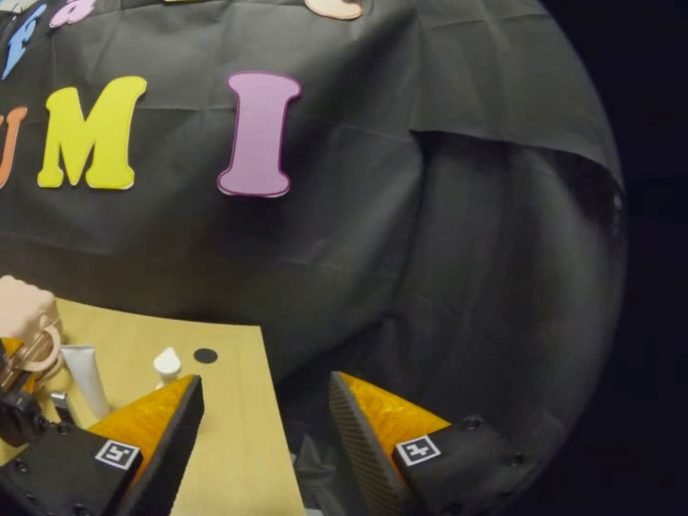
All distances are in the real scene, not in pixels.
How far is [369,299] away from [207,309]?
0.45 meters

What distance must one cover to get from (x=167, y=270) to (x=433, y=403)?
2.646ft

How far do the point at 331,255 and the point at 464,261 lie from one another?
342 millimetres

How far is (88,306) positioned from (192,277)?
1.107 feet

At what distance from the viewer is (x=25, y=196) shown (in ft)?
1.53

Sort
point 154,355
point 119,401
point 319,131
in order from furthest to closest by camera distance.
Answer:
1. point 319,131
2. point 154,355
3. point 119,401

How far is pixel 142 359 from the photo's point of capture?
521 millimetres

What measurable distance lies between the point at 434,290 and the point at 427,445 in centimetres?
76.2

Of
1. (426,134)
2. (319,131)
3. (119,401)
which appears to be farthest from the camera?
(426,134)

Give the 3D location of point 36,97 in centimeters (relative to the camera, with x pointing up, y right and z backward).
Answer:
(53.6, -77.3, -40.5)

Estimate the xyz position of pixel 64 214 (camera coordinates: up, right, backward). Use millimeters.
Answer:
(136, -669, -525)

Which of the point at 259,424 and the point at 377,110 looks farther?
the point at 377,110

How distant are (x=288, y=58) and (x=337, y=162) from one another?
0.32 m

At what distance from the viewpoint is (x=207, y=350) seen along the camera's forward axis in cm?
62.6

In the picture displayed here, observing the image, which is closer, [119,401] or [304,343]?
[119,401]

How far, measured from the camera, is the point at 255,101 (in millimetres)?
578

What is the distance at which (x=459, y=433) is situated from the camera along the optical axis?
81 mm

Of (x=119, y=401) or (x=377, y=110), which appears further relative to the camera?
(x=377, y=110)

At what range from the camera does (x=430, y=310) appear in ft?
2.65

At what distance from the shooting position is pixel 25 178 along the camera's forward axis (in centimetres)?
45.8

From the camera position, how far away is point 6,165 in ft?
1.33

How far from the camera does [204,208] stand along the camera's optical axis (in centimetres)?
62.3

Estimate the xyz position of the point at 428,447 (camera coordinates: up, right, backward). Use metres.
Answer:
(-0.063, 0.031, -0.075)
